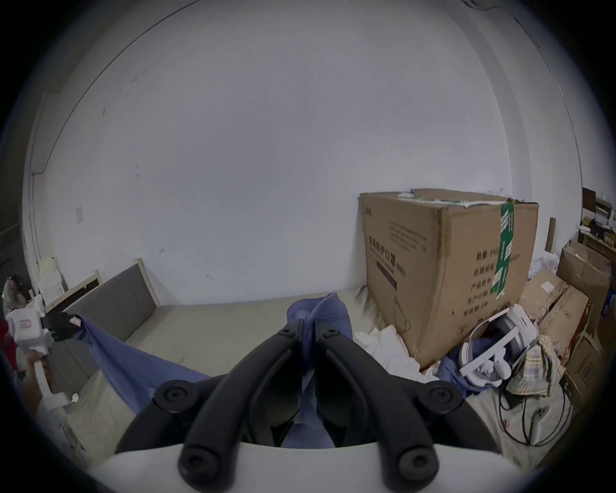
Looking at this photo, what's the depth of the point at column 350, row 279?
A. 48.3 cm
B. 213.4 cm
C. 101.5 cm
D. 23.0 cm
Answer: C.
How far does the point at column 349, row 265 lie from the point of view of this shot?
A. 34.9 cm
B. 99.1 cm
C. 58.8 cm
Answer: B.
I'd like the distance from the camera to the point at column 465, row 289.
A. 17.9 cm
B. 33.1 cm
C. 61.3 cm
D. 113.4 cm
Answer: B.
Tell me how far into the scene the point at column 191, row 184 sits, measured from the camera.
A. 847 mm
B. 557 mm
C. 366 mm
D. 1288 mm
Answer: A.
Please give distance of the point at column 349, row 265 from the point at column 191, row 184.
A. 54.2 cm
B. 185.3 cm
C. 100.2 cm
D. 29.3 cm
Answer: C.
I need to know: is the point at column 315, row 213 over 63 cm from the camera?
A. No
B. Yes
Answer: B.
